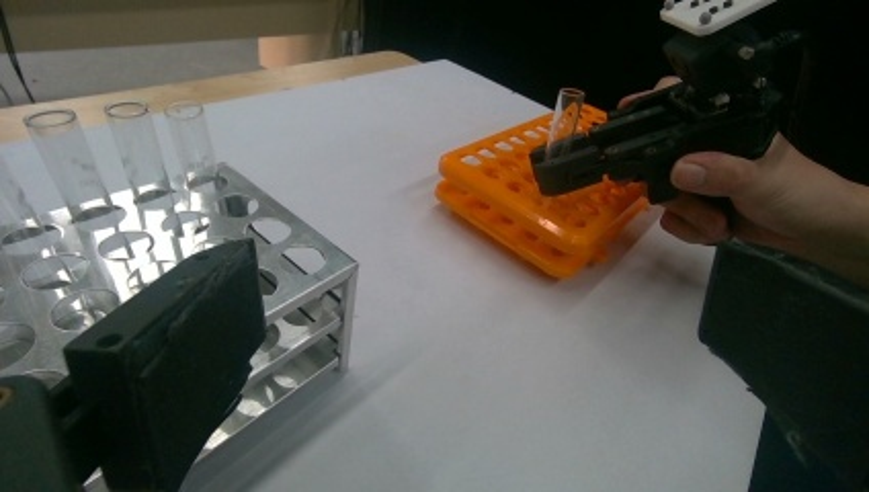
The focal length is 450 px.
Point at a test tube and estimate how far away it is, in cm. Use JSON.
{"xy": [128, 113], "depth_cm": 17.5}
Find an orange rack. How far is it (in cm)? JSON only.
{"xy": [556, 230], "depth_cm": 28.7}
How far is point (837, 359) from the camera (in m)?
0.065
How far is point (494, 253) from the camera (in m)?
0.332
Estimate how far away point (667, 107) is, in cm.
28.7
